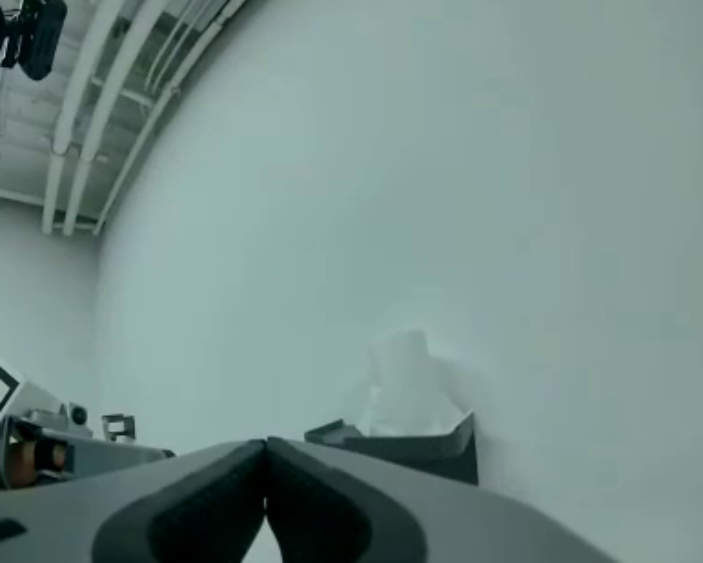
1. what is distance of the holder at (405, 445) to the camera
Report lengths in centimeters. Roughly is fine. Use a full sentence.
The holder at (405, 445) has a depth from the camera of 22 cm.
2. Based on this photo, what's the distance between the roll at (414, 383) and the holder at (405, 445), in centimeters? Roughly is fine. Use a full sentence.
The 3D distance between the roll at (414, 383) and the holder at (405, 445) comes to 6 cm.
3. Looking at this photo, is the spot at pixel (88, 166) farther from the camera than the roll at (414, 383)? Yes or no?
yes
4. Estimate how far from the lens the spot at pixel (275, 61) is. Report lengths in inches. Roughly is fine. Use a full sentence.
Along the camera's viewing axis, the spot at pixel (275, 61) is 25 in out.
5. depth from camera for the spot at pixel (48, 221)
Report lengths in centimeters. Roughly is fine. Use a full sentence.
In camera coordinates, the spot at pixel (48, 221) has a depth of 123 cm.
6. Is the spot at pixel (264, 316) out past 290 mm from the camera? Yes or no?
yes
